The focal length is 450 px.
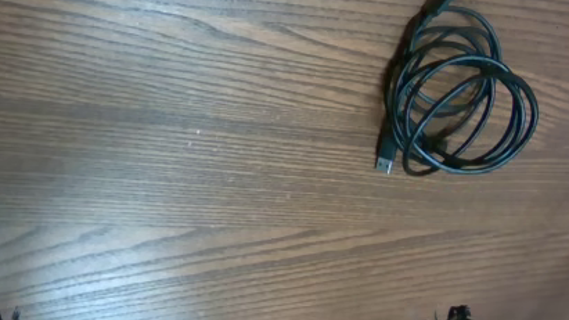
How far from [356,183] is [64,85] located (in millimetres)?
252

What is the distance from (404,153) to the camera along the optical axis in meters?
0.38

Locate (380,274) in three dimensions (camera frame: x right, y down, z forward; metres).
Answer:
(0.093, 0.114, 0.454)

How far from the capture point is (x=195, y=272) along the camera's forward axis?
367 millimetres

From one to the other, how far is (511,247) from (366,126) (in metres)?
0.25

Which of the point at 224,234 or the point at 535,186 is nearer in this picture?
the point at 224,234

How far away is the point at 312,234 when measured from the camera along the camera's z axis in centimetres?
40.5

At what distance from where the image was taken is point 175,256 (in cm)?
35.5

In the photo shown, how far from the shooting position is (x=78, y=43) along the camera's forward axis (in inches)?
11.07

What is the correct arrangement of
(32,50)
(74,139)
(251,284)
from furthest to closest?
1. (251,284)
2. (74,139)
3. (32,50)

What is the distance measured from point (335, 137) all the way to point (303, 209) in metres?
0.07

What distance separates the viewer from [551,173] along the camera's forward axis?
50.8cm

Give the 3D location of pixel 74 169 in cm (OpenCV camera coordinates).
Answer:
(-14.9, 0.7, 30.2)

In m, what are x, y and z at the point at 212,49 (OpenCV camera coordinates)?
(-0.052, -0.079, 0.319)

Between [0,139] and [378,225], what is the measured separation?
0.32 meters

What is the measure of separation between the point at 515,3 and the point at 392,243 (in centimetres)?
23.7

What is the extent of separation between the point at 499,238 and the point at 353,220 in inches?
7.48

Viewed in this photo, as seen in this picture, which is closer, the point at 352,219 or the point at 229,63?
the point at 229,63

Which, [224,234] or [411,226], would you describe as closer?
[224,234]

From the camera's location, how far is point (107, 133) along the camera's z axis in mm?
305

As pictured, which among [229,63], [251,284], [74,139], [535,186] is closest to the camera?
[74,139]

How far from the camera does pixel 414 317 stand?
494mm

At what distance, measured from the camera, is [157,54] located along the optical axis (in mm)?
304
